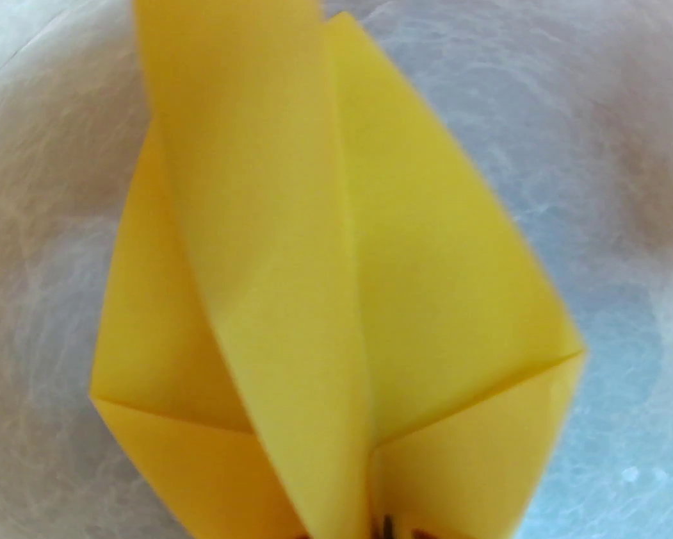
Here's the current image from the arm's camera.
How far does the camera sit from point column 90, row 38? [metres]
0.098
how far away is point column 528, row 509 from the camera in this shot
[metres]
0.094
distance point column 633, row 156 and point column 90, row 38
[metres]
0.177
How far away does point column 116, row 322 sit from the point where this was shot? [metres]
0.089
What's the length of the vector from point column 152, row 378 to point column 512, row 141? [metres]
0.109
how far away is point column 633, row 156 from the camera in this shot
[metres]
0.113
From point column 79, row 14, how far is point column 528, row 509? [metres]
0.202
